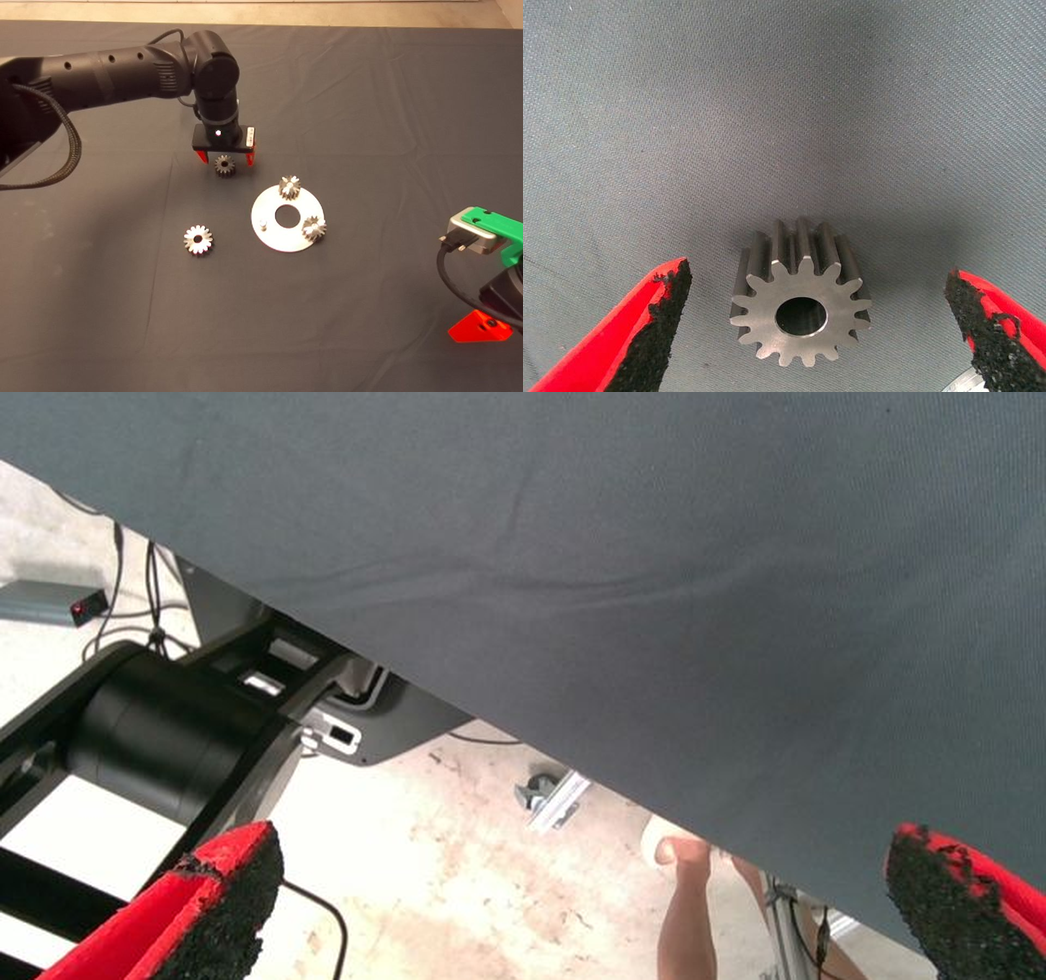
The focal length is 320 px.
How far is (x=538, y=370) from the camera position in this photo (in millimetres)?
136

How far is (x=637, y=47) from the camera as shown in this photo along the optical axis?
0.087m

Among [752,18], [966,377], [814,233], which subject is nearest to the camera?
[752,18]

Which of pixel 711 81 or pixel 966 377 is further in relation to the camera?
pixel 966 377

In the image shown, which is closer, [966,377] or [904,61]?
[904,61]

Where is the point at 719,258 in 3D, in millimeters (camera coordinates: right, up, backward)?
(-25, -21, -114)

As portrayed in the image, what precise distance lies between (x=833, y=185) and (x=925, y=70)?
43 millimetres

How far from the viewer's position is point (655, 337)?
71mm

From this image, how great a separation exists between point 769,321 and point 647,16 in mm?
90

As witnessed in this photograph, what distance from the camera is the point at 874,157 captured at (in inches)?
4.00

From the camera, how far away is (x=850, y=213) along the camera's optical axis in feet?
0.357

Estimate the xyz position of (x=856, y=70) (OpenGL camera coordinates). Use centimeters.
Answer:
(1.9, 3.7, -9.1)

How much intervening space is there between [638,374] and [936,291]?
0.350 feet

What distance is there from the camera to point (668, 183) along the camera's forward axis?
0.336 feet

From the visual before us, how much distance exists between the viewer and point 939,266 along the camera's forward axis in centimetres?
11.9

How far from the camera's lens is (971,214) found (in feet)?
0.364

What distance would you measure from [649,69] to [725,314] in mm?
91

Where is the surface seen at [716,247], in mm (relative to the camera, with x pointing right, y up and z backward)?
(-26, -17, -112)

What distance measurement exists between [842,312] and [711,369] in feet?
0.264

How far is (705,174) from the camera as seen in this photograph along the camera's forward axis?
102mm

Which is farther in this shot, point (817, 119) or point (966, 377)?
point (966, 377)

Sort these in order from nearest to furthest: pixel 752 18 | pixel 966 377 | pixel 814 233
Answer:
pixel 752 18 → pixel 814 233 → pixel 966 377

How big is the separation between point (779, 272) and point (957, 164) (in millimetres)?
68
